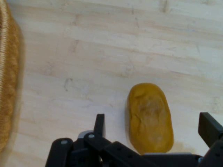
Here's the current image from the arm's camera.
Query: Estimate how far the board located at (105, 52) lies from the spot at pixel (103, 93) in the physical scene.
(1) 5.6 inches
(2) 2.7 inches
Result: (2) 2.7 inches
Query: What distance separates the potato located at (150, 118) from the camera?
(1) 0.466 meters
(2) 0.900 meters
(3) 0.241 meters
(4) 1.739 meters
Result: (3) 0.241 meters
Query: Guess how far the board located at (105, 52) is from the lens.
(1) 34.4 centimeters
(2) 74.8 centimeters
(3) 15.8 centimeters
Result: (1) 34.4 centimeters
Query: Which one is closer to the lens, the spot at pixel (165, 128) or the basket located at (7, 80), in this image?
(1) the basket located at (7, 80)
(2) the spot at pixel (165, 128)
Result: (2) the spot at pixel (165, 128)
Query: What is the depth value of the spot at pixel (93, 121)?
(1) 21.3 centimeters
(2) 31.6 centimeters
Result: (2) 31.6 centimeters
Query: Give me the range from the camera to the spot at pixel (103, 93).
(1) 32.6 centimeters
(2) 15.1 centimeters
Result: (1) 32.6 centimeters
